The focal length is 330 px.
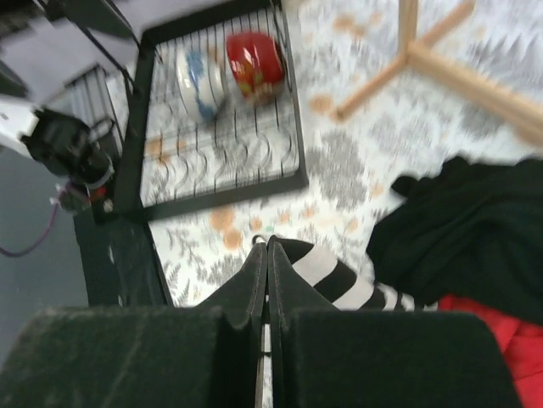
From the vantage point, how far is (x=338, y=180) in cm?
46.9

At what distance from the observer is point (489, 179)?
345mm

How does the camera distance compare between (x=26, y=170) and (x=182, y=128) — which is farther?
(x=26, y=170)

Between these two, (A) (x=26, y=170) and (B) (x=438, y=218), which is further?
(A) (x=26, y=170)

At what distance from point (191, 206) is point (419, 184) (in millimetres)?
300

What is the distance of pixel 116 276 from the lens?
0.514 m

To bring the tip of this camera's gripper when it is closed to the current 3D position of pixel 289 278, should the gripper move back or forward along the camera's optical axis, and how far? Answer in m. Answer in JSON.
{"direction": "back", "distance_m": 0.049}

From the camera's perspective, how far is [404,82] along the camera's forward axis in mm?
504

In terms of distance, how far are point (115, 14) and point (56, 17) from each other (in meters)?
0.064

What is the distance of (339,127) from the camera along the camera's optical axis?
505 millimetres

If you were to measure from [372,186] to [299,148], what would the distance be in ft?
0.363

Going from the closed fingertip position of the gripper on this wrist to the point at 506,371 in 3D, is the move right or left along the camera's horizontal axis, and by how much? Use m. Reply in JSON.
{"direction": "right", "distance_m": 0.023}

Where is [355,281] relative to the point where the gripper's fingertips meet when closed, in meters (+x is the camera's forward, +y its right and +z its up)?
(0.050, 0.051, -0.025)

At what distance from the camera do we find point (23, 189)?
666 mm

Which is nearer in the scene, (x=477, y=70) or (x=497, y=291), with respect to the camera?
(x=497, y=291)

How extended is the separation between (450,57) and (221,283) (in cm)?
47.5

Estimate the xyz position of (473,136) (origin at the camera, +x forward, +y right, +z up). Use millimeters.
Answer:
(438, 267, 94)

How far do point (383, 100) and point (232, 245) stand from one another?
12.27 inches

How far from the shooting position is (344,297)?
193mm

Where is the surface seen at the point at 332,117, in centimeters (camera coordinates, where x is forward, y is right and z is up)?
(51.6, 9.3, 13.9)

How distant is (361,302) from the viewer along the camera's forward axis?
0.197 metres

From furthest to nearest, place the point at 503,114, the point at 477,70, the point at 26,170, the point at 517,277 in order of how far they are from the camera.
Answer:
the point at 26,170 > the point at 477,70 > the point at 503,114 > the point at 517,277

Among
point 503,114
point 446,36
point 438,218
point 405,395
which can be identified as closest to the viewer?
point 405,395

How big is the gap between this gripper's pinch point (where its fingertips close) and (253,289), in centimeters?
5.8

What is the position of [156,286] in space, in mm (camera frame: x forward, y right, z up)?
(487, -169, -116)

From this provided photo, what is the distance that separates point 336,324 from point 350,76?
22.31 inches

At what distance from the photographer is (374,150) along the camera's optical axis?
0.472m
